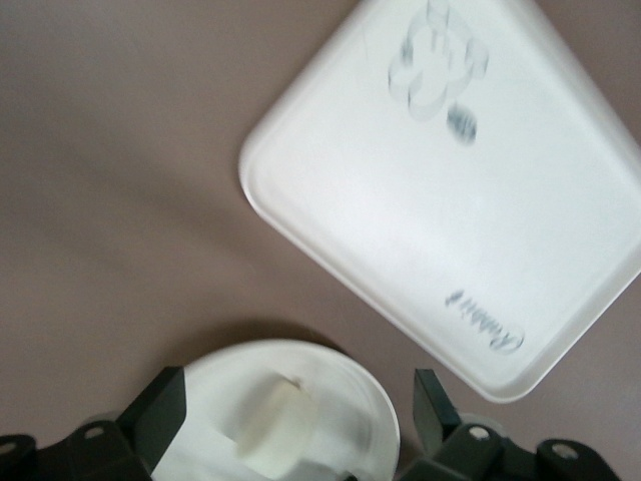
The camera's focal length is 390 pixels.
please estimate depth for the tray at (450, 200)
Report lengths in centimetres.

The camera is 27.5 cm from the tray at (450, 200).

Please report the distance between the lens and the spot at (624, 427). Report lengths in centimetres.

Somewhere near 37.0 cm.

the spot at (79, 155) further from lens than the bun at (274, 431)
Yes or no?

No

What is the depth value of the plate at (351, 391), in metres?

0.296 m from the camera.

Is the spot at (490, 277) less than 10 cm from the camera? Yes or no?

No

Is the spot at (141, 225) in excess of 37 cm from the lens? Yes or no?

No

